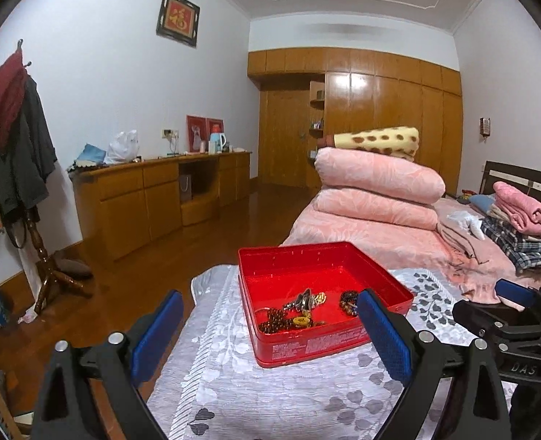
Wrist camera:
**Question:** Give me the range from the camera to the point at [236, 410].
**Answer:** About 0.178 m.

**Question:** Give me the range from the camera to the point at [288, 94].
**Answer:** About 3.527 m.

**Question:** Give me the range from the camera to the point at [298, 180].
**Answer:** About 3.904 m.

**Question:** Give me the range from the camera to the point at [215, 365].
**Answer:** About 0.238 m.

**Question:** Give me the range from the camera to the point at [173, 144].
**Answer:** About 2.119 m.

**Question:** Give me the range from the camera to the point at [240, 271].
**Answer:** About 0.356 m.

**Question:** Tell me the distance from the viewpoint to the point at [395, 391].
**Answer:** It's about 0.187 m away.

